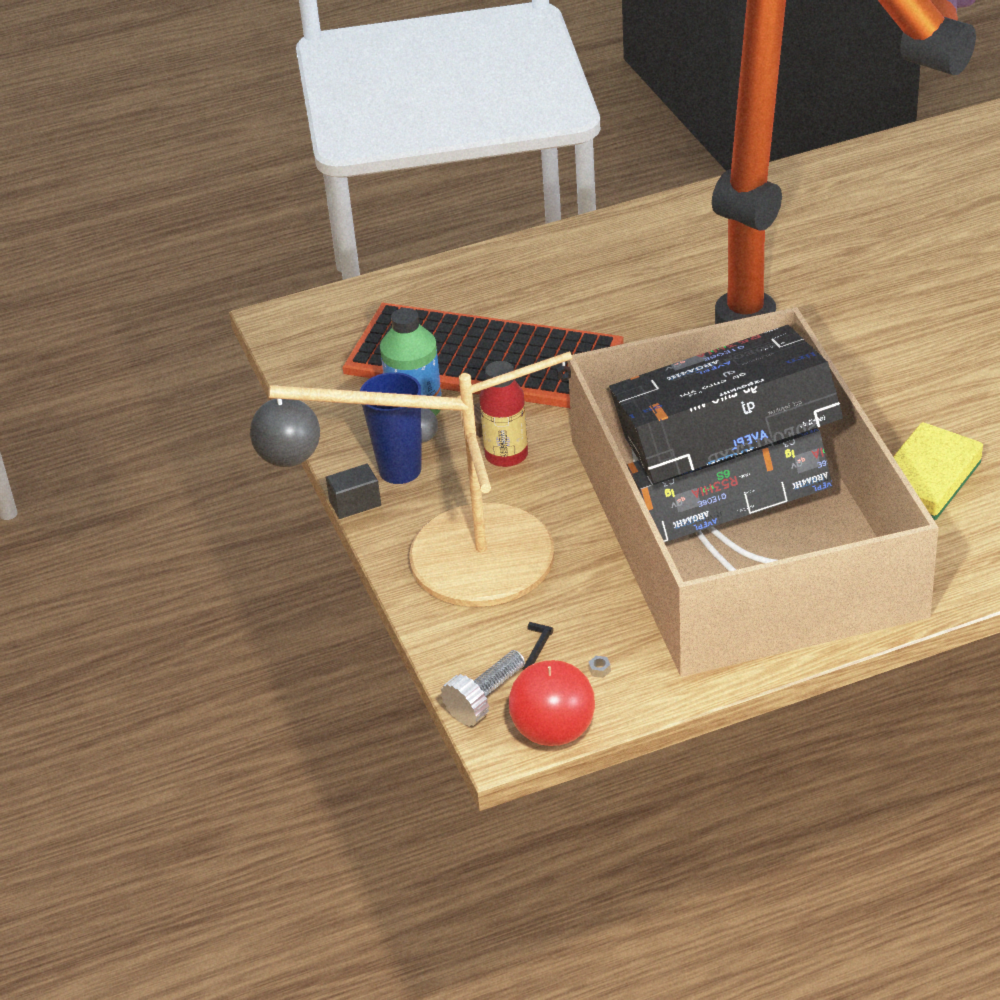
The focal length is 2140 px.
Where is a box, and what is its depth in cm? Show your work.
Pixel: (735, 485)
Endpoints: (645, 503), (823, 449)
Span in pixels = √((823 - 645)² + (503 - 449)²) = 186 px
Real span ≈ 19.0 cm
Depth = focal length · real span / span in pixels = 2140 · 19.0 / 186 = 218.6 cm
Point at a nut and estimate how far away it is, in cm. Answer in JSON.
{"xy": [601, 670], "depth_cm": 208.5}
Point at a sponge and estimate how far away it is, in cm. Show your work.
Pixel: (938, 464)
Endpoints: (906, 441), (962, 485)
Span in pixels = √((962 - 906)² + (485 - 441)²) = 71 px
Real span ≈ 7.9 cm
Depth = focal length · real span / span in pixels = 2140 · 7.9 / 71 = 238.1 cm
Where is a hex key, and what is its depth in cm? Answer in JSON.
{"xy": [539, 643], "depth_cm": 212.2}
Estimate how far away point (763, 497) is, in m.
2.187
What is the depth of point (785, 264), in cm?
259.6
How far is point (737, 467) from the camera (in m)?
2.168
